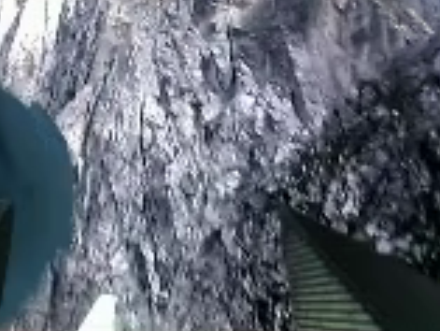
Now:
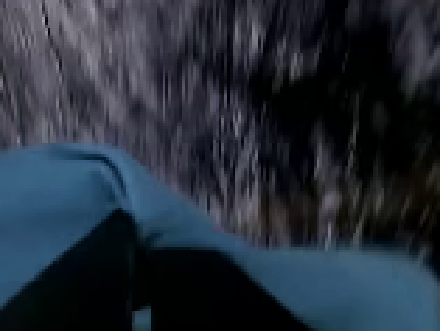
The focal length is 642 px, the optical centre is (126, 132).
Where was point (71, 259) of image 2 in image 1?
on the gripper
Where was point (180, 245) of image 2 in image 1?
on the gripper
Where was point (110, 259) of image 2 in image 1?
on the gripper
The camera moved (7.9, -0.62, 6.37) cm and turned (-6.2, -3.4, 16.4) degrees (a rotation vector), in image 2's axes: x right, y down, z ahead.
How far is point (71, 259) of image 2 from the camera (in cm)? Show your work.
In image 1: it moves with the camera, so can't triangulate
Depth ≈ 14.8 cm
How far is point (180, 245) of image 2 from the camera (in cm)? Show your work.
In image 1: it moves with the camera, so can't triangulate
Depth ≈ 15.8 cm
